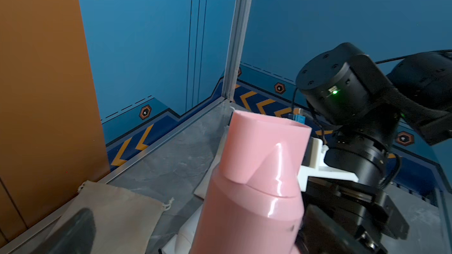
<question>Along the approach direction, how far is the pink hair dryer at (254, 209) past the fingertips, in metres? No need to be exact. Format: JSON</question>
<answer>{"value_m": 0.02}</answer>
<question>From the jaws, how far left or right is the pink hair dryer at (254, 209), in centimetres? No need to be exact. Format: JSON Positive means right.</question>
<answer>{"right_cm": 3}</answer>
